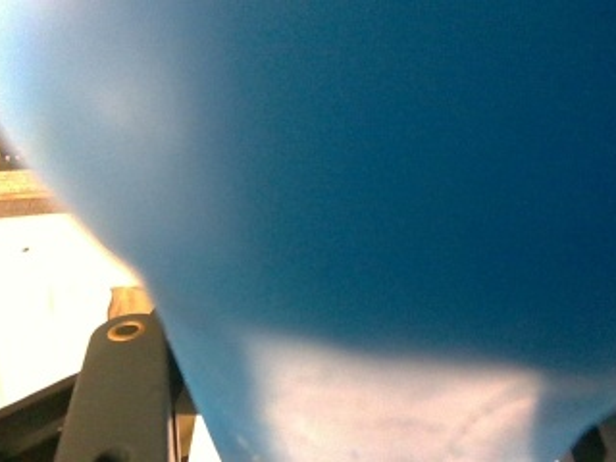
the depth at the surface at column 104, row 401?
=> Around 6.5 centimetres
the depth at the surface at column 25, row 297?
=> Around 34.9 centimetres
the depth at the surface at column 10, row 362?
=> Around 30.0 centimetres
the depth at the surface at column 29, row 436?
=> Around 6.9 centimetres
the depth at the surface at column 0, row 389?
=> Around 28.4 centimetres
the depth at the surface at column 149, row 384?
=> Around 6.8 centimetres
